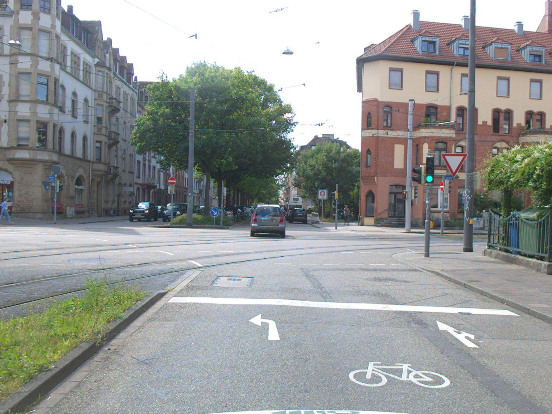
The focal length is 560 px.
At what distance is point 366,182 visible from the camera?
165 ft

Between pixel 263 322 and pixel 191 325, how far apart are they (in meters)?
0.95

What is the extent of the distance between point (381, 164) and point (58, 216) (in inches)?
1128

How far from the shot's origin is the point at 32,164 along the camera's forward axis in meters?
44.9

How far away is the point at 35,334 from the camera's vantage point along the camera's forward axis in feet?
19.4

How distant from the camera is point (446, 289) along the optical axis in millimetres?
11064

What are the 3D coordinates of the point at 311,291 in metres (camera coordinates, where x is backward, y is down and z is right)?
(-10.27, 1.47, 0.66)

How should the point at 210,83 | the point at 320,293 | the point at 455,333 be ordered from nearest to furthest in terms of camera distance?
the point at 455,333 < the point at 320,293 < the point at 210,83

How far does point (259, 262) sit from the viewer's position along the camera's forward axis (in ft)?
49.4

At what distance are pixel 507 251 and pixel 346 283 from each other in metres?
7.15

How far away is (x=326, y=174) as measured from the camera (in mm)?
73159

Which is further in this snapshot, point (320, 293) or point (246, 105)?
point (246, 105)

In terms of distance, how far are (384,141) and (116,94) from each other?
33.9 metres

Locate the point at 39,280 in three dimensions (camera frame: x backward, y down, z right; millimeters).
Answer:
(-10467, 1310, -4413)

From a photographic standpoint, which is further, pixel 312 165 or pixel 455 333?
pixel 312 165

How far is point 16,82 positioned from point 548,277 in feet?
142

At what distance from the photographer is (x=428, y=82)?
50.5m

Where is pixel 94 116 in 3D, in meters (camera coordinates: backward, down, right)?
(-57.77, -8.94, -18.74)

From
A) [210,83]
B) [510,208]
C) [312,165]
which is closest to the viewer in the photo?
[510,208]

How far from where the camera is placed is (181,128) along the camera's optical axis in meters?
42.9

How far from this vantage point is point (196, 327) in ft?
22.8

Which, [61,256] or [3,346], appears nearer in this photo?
[3,346]

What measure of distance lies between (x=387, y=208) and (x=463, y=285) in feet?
126
